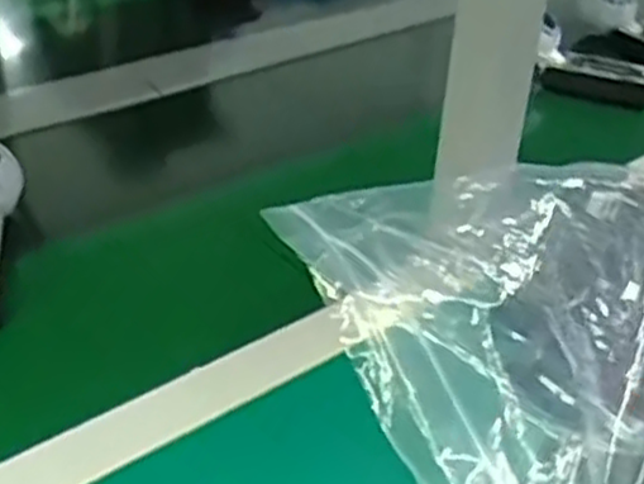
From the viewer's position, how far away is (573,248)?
1.753 feet

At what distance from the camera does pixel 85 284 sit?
0.74m

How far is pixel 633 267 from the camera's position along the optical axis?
0.57m

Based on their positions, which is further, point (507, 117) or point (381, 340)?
point (507, 117)

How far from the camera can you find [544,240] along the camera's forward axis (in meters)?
0.52

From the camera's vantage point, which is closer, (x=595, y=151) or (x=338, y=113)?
(x=595, y=151)

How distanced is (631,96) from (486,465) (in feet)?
1.93

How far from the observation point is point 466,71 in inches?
22.00

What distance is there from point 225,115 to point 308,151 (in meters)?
0.13

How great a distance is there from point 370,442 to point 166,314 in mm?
366

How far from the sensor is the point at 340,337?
1.618 feet

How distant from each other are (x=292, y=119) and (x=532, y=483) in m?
0.91

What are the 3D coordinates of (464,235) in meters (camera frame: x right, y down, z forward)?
(0.080, -0.004, 0.505)

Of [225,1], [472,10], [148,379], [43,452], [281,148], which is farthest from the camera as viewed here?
[281,148]

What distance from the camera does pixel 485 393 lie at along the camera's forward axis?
0.46 meters

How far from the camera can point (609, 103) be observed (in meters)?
0.93

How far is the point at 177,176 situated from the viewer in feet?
4.63

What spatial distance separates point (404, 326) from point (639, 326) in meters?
0.15

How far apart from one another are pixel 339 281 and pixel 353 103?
0.75m

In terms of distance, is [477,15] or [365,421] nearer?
[365,421]

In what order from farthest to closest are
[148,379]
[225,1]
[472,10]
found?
[225,1] > [148,379] > [472,10]

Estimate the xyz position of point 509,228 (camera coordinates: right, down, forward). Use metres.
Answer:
(0.107, -0.008, 0.517)

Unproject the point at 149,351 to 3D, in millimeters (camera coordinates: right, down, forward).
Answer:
(-150, 95, 777)
